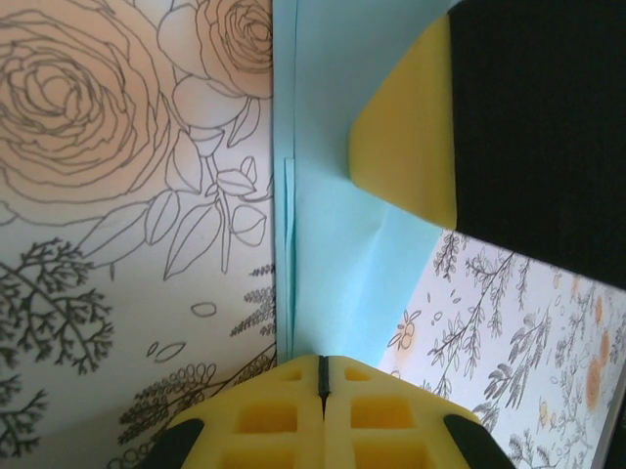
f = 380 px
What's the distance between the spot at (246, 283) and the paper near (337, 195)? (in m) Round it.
approx. 0.03 meters
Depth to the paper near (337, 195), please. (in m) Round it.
approx. 0.10 meters
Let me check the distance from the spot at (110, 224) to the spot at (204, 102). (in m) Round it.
approx. 0.03 meters
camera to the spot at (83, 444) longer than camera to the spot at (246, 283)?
no
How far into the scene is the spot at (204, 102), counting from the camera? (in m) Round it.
approx. 0.08 meters
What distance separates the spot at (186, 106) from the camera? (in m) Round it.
approx. 0.08 meters
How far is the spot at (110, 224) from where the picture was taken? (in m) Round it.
approx. 0.07 meters
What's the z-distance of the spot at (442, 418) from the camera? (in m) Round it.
approx. 0.06 meters
